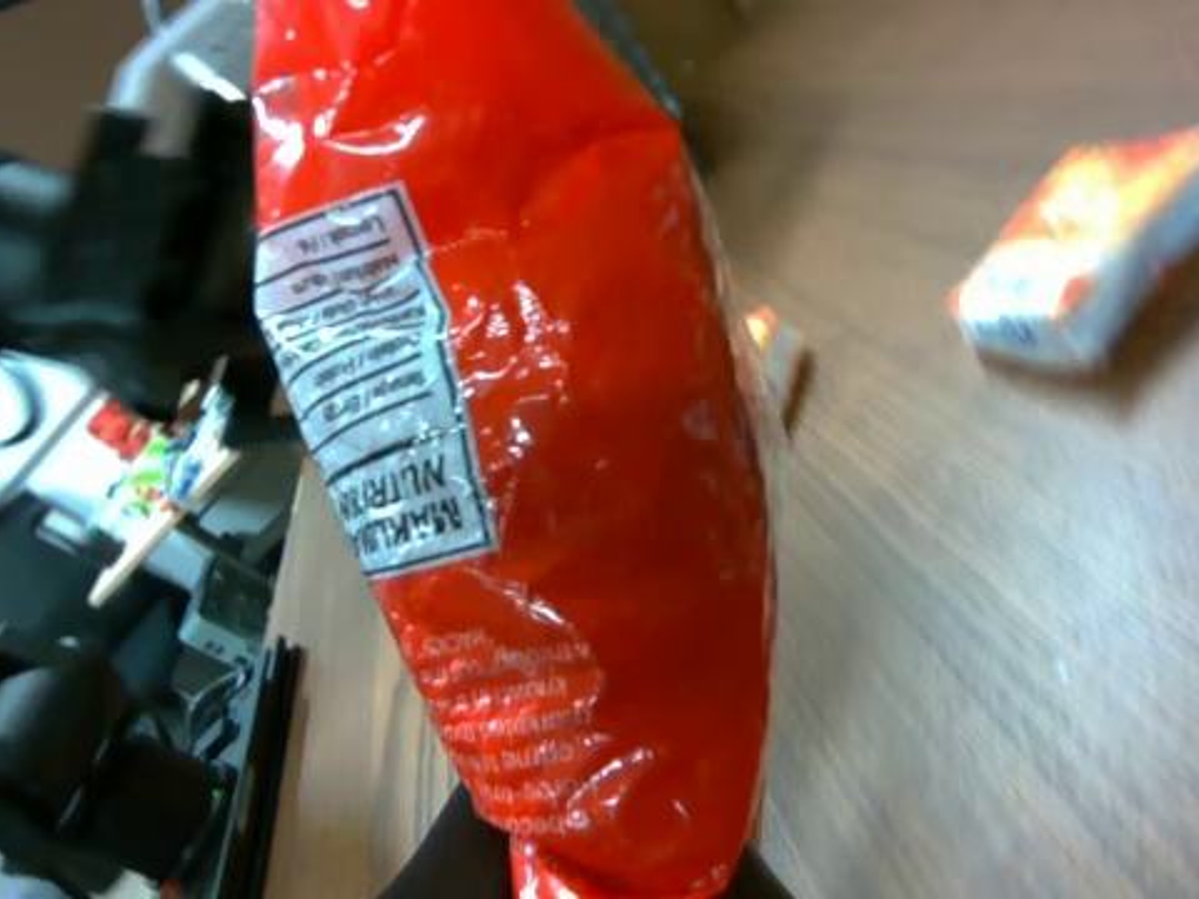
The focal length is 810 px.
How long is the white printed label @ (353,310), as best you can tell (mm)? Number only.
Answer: 28
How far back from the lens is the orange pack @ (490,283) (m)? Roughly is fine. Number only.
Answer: 0.06
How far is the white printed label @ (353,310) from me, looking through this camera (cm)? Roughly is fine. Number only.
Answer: 6
